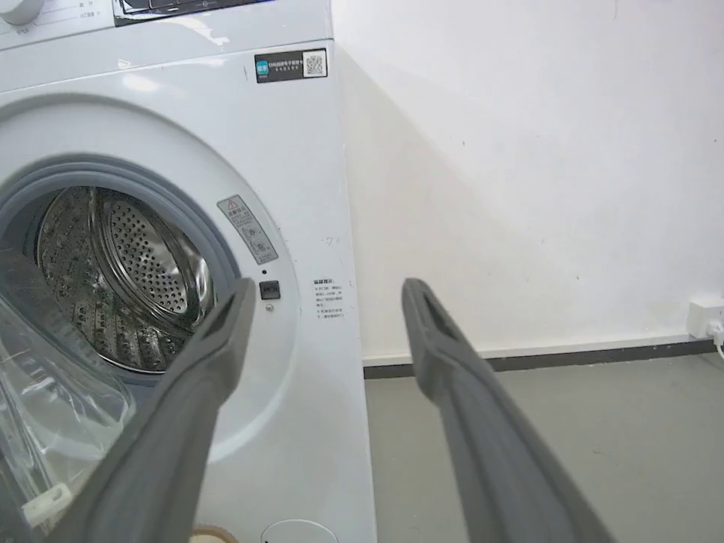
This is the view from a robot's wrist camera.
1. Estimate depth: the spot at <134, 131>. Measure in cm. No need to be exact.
Somewhere near 35 centimetres.
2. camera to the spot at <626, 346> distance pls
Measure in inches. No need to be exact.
The camera is 40 inches from the spot at <626, 346>.
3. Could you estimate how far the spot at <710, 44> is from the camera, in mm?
The depth is 792 millimetres.
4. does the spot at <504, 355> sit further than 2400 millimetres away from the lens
No.
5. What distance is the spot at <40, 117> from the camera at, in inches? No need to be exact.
It's roughly 13 inches from the lens.
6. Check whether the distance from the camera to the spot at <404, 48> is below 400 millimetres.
No.
